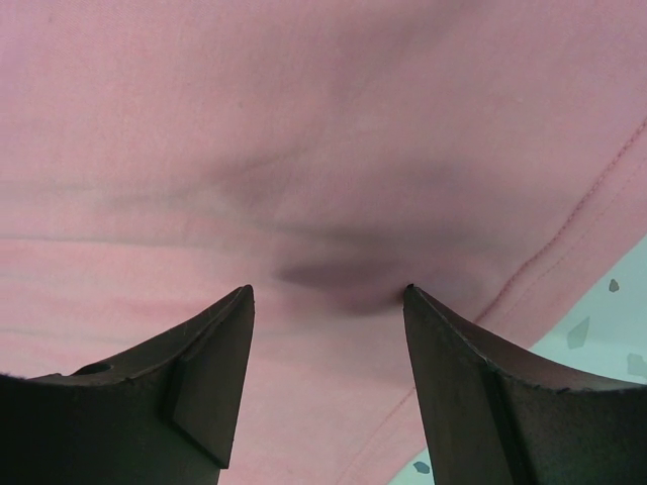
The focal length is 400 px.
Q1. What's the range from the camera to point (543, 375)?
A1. 6.9 centimetres.

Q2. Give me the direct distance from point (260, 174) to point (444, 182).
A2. 6.5 centimetres.

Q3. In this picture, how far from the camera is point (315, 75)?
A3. 12.5 centimetres.

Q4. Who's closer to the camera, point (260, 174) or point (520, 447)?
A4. Point (520, 447).

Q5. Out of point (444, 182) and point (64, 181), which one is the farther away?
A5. Point (64, 181).

